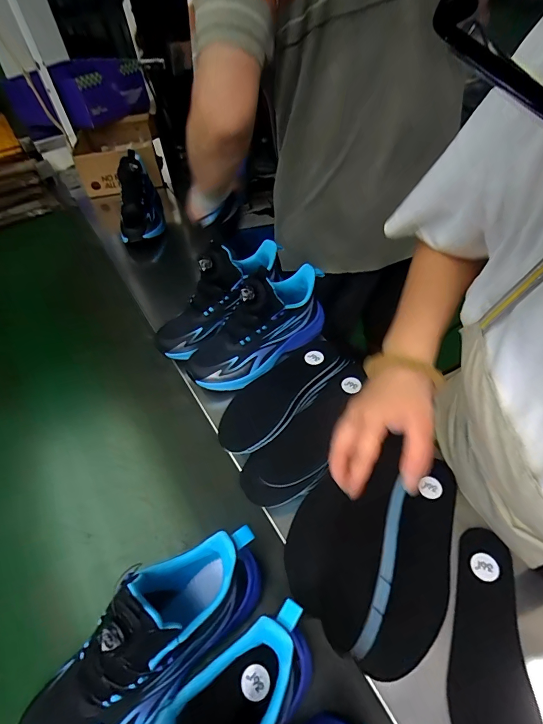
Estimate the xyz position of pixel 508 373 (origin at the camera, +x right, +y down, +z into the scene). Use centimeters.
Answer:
(15.1, 0.8, 24.5)

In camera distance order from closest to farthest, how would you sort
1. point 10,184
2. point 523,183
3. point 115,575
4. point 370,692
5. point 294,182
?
point 523,183, point 370,692, point 115,575, point 294,182, point 10,184

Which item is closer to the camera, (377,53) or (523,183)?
(523,183)

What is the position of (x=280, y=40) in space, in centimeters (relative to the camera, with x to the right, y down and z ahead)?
(1.2, -43.8, 52.2)

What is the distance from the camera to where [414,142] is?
2.072ft

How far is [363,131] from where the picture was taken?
23.76 inches

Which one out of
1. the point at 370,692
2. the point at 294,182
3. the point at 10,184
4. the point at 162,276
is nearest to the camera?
the point at 370,692

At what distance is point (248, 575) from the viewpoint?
423 mm

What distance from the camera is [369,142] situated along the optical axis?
2.020 ft

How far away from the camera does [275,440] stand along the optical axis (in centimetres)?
49.7

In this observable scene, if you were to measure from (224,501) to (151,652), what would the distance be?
7.63 inches

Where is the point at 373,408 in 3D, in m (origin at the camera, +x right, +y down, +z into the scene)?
(0.086, 0.040, 0.323)

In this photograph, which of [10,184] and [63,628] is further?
[10,184]

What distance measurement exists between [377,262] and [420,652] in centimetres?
62.5

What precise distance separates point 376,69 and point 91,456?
2.261 feet

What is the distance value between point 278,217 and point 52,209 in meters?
0.71

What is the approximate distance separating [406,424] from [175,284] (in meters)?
0.76

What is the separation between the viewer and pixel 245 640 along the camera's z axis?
0.34m

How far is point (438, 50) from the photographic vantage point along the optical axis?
54.7cm

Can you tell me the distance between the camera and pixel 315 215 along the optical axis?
2.372ft

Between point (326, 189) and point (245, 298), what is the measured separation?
29.3 cm

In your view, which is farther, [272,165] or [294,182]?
[272,165]

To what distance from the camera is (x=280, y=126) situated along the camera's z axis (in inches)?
25.11
